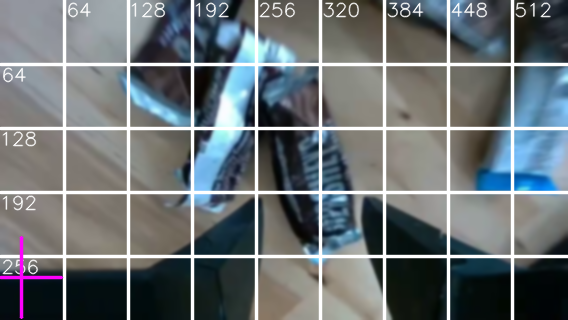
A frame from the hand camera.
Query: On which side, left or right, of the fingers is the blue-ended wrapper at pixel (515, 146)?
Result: right
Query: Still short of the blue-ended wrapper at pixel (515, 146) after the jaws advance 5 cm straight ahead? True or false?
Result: false
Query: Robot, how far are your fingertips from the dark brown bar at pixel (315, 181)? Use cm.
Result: 1.2 cm
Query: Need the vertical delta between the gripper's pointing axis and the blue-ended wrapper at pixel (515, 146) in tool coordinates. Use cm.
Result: up by 1.7 cm
